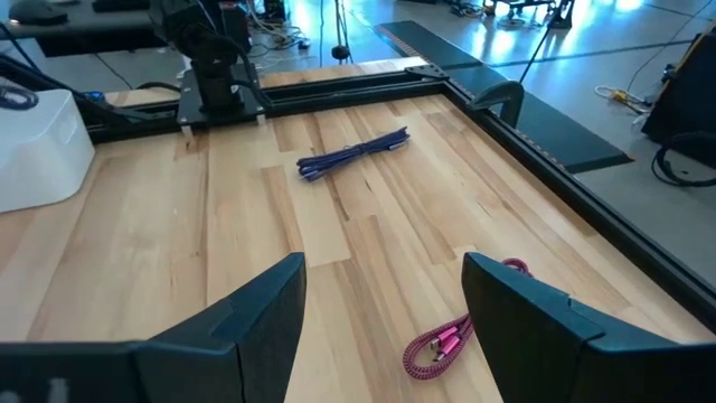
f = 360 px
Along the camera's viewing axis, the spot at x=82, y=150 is 0.449 metres out.
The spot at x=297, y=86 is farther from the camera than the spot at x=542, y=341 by 0.535 metres.
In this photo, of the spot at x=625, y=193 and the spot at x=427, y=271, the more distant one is the spot at x=625, y=193.
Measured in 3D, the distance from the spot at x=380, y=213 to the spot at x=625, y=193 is 1.809 metres.
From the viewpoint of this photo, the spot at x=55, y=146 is 0.387 metres away.
